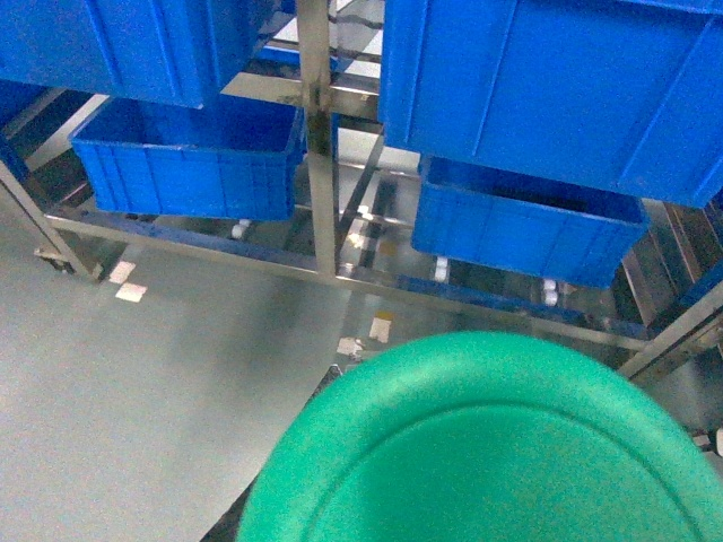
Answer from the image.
Of the spot at pixel x=81, y=18 and the green button located at x=486, y=442, the one in front from the camera's view is the green button located at x=486, y=442.
The spot at pixel x=568, y=446 is at a depth of 3 inches.
The spot at pixel x=118, y=76 sits 18 inches from the camera.
A straight line from the spot at pixel x=75, y=261 to the spot at pixel x=671, y=491 would be 50 inches long.
Of the spot at pixel x=75, y=261 and the spot at pixel x=498, y=106, the one with the larger depth is the spot at pixel x=75, y=261.
In this photo, of the spot at pixel x=505, y=136 and the spot at pixel x=671, y=491, the more distant one is the spot at pixel x=505, y=136.
